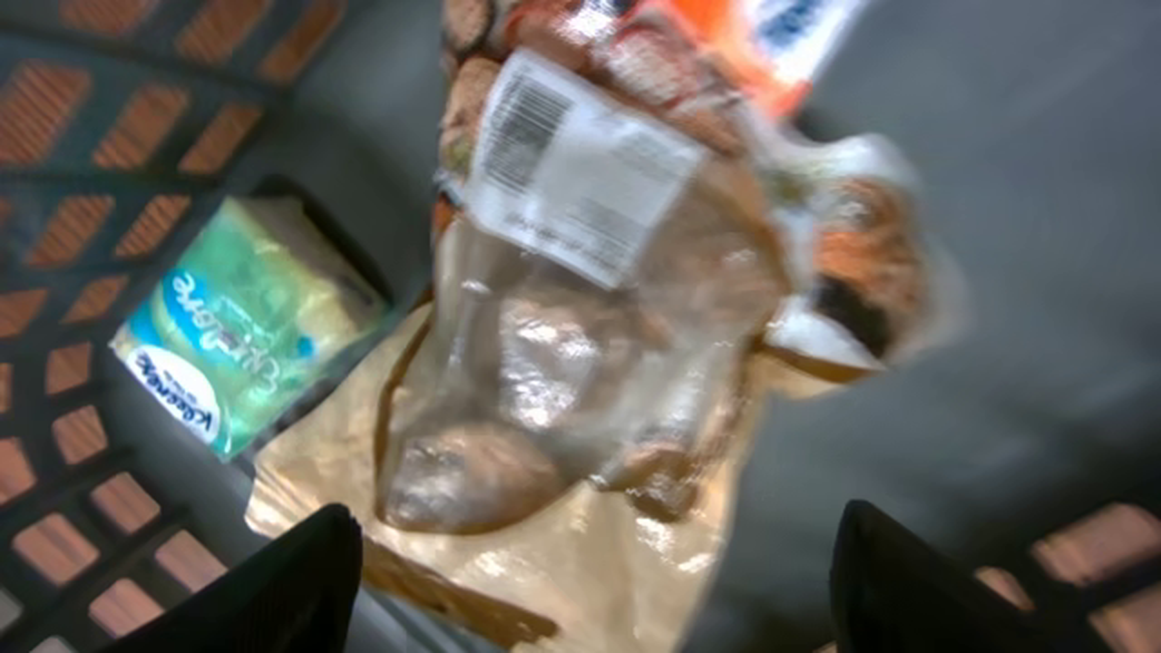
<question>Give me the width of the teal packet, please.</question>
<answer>2.7 in.</answer>
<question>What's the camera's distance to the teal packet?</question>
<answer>6.4 in.</answer>
